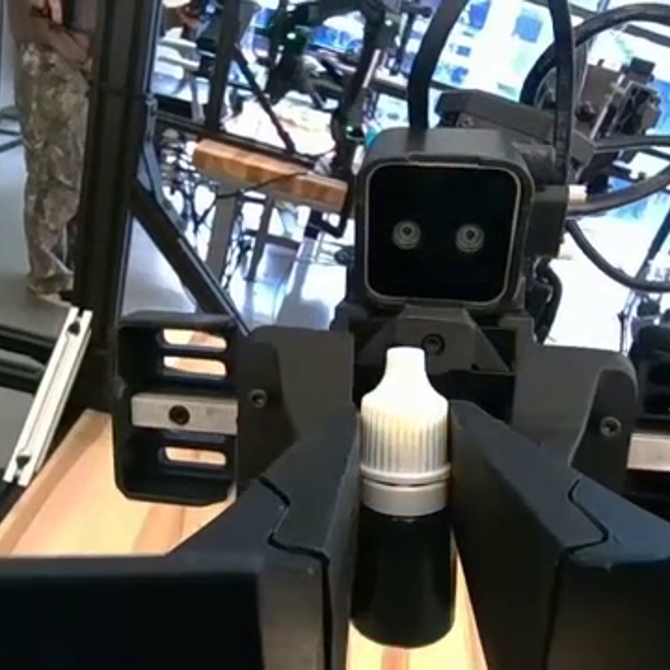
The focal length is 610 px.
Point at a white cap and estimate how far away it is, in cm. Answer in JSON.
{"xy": [402, 408], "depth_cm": 9.5}
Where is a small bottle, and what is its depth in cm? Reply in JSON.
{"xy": [402, 594], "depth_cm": 9.5}
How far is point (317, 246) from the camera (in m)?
2.922
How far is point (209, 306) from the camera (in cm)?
52.9
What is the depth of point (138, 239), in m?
0.628
